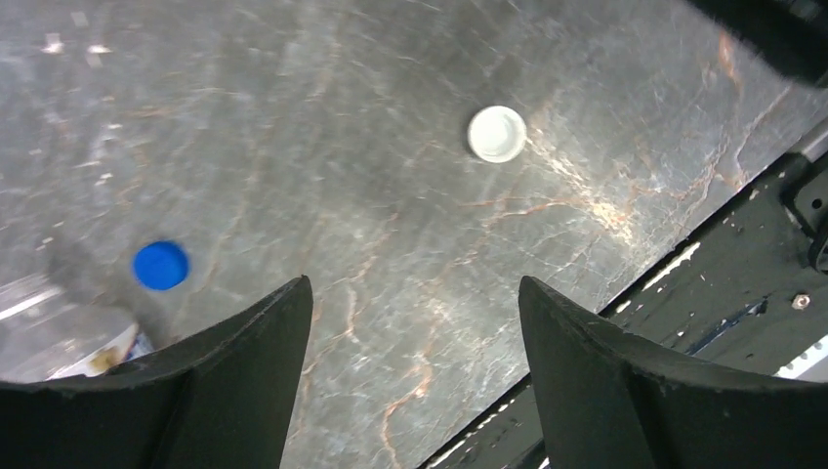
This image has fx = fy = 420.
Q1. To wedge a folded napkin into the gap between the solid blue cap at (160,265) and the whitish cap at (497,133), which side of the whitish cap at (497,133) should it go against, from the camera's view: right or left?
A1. left

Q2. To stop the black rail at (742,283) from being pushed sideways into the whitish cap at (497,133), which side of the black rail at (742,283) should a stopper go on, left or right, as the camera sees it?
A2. left

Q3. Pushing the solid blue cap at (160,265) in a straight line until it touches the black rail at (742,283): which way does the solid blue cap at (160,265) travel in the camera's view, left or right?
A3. right

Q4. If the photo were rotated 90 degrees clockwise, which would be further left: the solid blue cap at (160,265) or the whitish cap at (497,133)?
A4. the solid blue cap

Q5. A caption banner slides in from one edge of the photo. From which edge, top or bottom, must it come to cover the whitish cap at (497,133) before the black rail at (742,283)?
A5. top

